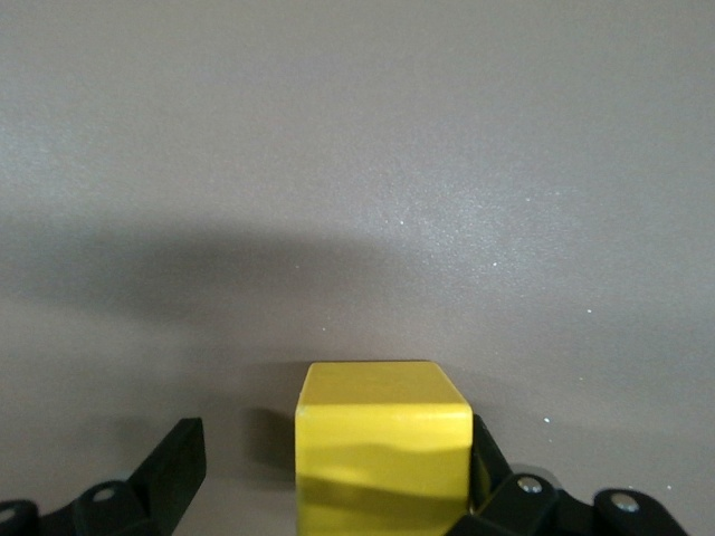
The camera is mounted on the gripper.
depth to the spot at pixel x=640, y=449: 17.1 centimetres
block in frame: True
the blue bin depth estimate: Not in this picture
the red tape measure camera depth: No red tape measure in this image
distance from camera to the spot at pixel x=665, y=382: 17.0 centimetres
